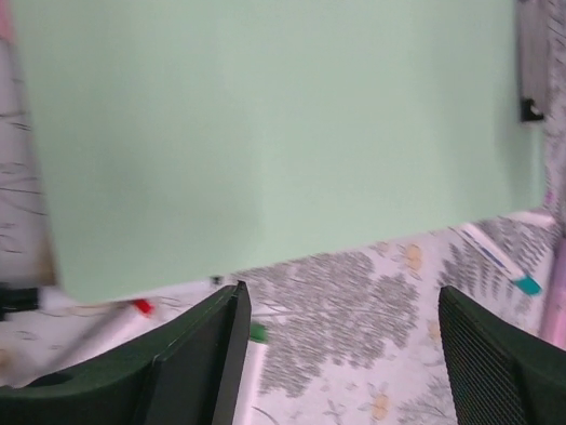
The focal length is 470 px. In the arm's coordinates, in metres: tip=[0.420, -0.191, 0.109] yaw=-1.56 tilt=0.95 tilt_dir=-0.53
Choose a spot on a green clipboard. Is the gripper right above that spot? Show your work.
Green clipboard: pixel (273, 107)
Spot straight below the gripper: (228, 254)
Offset right in the picture ≈ 0.024 m
Offset up in the picture ≈ 0.072 m
Picture right, in the arm's axes = (cos(yaw), sin(yaw)) = (cos(-1.56), sin(-1.56)) = (0.011, -1.000)
Picture up, in the arm's axes = (-sin(yaw), cos(yaw)) = (1.000, 0.011)
Move = offset right * picture right + offset up * picture up = 0.024 * (0.011, -1.000) + 0.072 * (1.000, 0.011) = (0.072, -0.023) m
Target = tip + move = (0.420, -0.191) + (0.072, -0.023) = (0.492, -0.214) m
Length of the move = sqrt(0.072^2 + (-0.023)^2) = 0.076 m
Lined up (within 0.02 m)? 0.076 >= 0.02, so no
